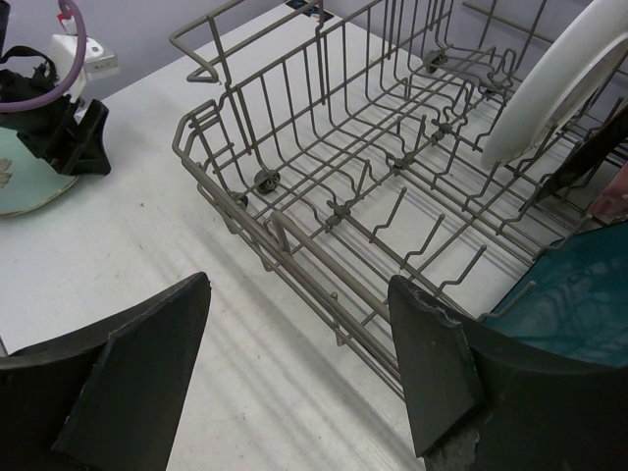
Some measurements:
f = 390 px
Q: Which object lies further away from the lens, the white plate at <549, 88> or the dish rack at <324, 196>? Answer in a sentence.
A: It's the dish rack.
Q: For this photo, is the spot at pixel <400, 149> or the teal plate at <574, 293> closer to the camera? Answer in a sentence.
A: Pretty sure it's the teal plate at <574, 293>.
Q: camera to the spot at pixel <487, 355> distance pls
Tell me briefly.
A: Looks like 0.074 metres.
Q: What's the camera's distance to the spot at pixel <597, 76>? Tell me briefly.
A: Somewhere near 0.351 metres.
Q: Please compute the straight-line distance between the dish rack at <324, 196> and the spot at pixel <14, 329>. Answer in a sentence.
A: I get 0.388 metres.
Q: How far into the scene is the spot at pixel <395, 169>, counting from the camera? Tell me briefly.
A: 0.484 metres, roughly.
